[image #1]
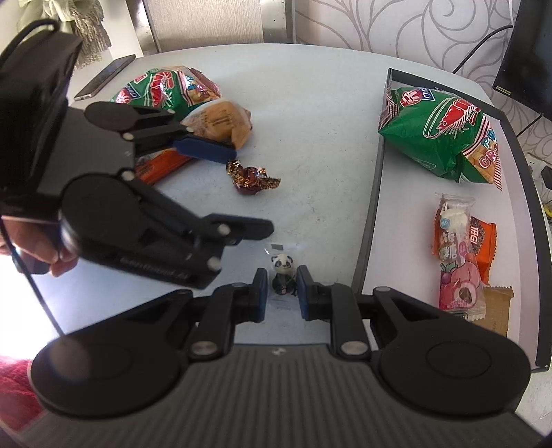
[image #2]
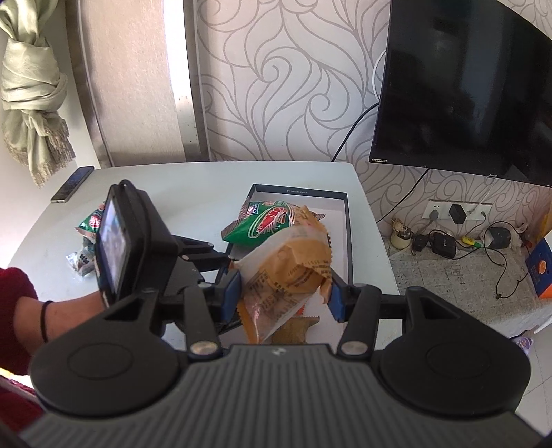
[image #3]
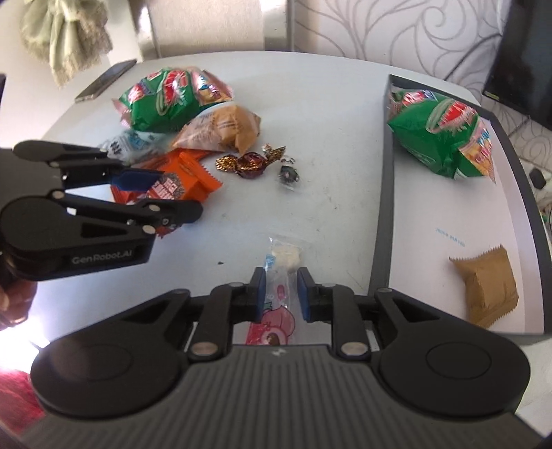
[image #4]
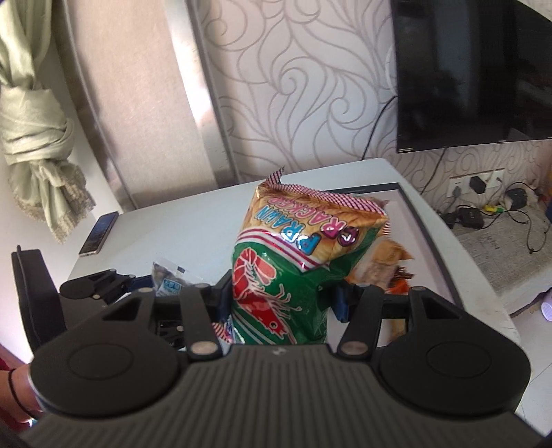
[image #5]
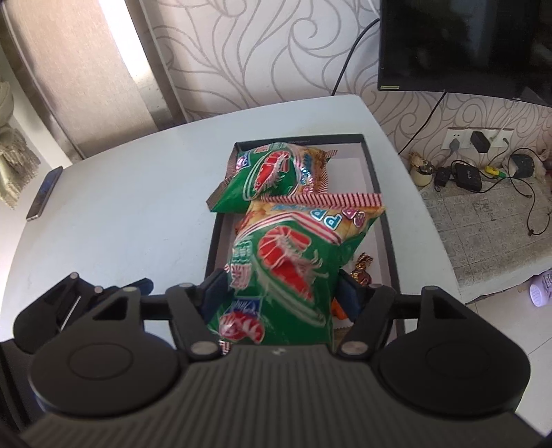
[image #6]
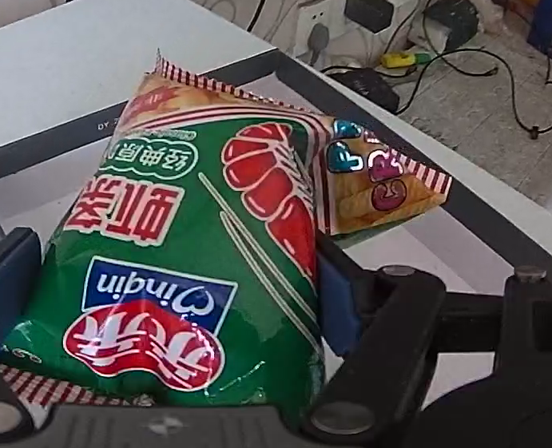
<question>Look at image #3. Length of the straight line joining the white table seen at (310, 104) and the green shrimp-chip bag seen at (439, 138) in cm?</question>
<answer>16.8</answer>
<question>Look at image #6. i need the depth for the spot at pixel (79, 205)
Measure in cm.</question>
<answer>13.6</answer>
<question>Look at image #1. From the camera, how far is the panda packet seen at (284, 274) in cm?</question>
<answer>14.1</answer>
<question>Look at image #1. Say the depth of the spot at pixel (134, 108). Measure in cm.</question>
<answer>16.8</answer>
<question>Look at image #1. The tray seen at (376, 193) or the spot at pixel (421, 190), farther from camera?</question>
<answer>spot at pixel (421, 190)</answer>
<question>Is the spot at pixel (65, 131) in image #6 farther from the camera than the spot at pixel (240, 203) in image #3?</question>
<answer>Yes</answer>
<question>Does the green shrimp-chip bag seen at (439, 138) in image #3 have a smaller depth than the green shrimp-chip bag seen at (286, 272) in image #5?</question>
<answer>No</answer>
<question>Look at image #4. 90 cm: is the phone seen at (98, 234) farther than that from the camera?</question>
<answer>No</answer>
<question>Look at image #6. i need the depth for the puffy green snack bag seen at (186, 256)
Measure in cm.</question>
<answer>12.2</answer>
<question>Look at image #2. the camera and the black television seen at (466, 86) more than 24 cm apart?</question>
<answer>Yes</answer>
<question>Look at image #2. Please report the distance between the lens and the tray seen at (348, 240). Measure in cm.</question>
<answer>37.2</answer>
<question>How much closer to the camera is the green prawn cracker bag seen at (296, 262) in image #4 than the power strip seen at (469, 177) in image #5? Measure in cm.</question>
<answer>60.3</answer>
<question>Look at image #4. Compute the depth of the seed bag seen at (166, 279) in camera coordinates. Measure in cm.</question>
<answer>26.0</answer>
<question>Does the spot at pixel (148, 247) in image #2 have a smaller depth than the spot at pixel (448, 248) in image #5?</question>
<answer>Yes</answer>
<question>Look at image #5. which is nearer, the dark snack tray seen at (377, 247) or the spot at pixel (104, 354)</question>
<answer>spot at pixel (104, 354)</answer>
